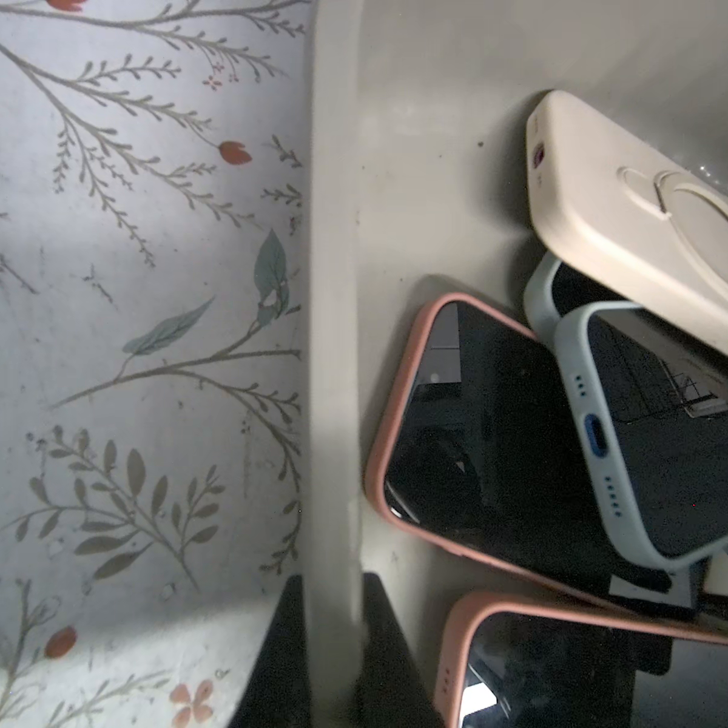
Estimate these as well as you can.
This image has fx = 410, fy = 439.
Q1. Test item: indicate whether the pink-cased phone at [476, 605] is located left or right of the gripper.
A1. right

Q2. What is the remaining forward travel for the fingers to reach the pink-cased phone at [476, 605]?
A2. ~10 millimetres

